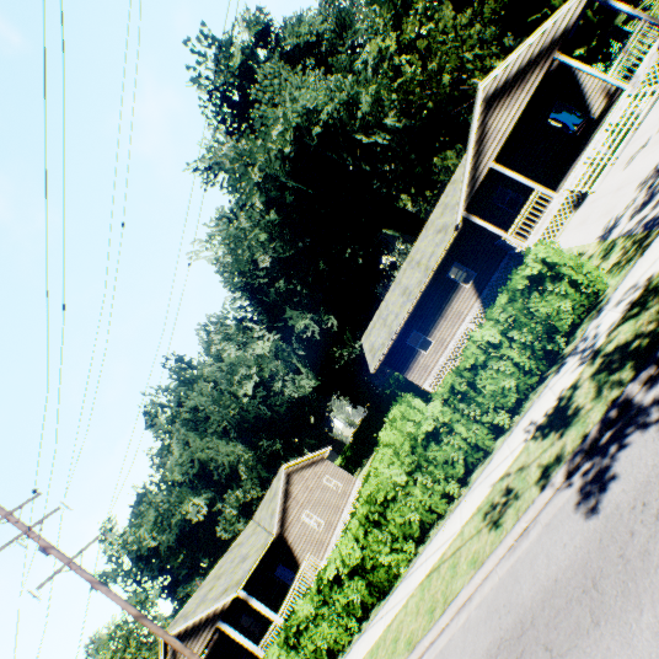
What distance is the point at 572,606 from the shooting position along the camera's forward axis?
5.00 metres

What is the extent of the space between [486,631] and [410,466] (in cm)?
515

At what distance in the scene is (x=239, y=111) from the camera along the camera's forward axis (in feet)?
153

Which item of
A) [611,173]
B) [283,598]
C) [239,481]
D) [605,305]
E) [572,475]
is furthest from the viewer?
[239,481]

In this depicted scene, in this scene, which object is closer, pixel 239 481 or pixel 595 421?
pixel 595 421

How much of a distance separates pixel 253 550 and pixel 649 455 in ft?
75.4

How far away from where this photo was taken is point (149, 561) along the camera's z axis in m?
71.6

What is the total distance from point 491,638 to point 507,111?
20277mm

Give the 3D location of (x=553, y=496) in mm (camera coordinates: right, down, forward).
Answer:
(4055, 3013, 6855)

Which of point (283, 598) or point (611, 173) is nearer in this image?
point (611, 173)

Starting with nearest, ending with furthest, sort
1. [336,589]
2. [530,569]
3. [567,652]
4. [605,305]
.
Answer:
[567,652]
[530,569]
[605,305]
[336,589]

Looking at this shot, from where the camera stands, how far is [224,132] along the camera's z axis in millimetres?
47034

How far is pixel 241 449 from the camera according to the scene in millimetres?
64831

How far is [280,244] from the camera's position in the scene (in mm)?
38091

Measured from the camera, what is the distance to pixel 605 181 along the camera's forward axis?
1604cm

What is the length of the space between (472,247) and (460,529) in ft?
61.0

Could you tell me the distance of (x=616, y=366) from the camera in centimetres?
711

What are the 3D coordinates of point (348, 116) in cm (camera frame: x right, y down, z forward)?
(171, -1856, 3505)

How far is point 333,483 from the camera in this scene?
34.0 m

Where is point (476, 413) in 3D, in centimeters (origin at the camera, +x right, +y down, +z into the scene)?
(407, 234, 1067)

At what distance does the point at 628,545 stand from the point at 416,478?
8.19 metres

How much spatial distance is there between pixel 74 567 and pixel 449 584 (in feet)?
36.7

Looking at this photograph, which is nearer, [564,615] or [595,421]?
[564,615]
